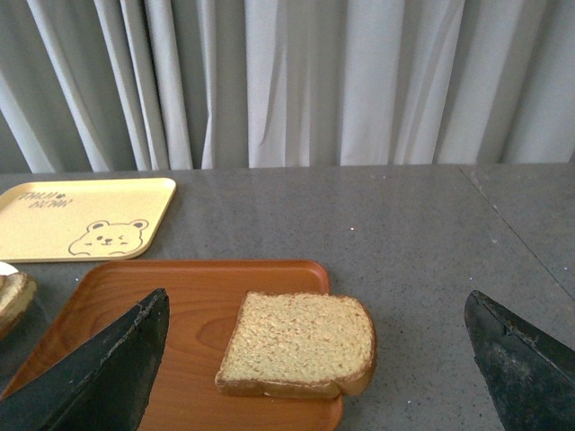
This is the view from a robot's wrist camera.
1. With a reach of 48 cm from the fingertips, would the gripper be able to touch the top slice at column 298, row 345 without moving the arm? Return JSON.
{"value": true}
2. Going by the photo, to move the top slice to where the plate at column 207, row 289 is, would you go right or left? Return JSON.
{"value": "left"}
